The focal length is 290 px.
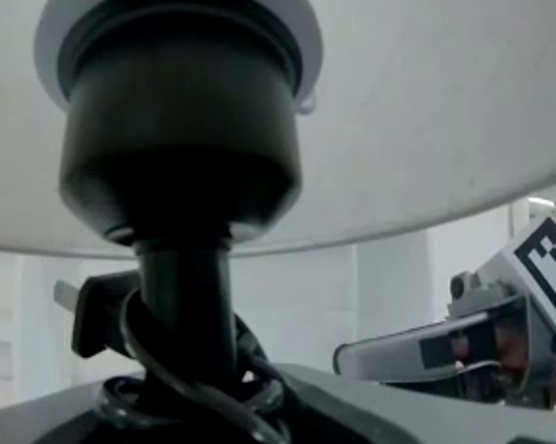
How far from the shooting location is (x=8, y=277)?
0.489 meters

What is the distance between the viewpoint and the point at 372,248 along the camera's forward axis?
0.717 meters

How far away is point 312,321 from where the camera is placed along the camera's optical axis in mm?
712

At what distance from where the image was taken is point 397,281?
2.064ft

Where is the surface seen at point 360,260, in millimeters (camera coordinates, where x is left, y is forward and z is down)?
(-217, 757, 99)

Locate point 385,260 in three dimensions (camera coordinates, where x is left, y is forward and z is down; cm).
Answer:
(-25.1, 66.8, 8.7)

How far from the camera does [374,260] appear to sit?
0.707m

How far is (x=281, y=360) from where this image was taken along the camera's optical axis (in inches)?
26.26

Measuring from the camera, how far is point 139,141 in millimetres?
62

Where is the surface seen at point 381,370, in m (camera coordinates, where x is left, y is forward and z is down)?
(-0.069, 0.174, 0.094)

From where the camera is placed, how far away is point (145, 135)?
6.3 cm

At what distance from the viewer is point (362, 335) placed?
71.2 cm
